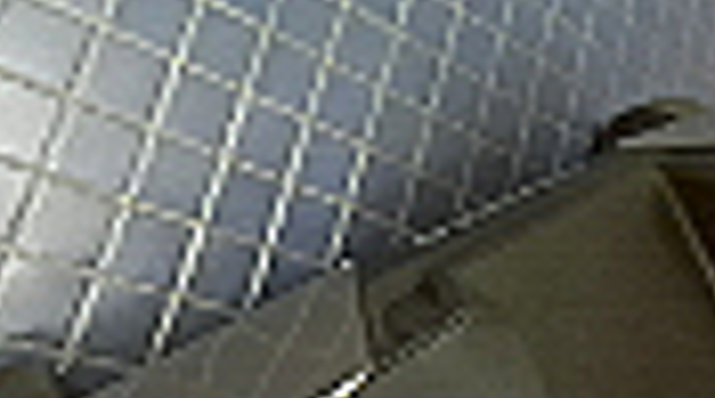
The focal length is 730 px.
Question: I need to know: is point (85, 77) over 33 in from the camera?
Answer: No.

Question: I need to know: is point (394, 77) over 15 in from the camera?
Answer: Yes.

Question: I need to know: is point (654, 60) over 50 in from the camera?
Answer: No.

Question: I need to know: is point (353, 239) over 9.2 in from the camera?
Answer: Yes.

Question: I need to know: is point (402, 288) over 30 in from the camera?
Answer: No.

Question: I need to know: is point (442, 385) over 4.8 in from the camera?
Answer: Yes.

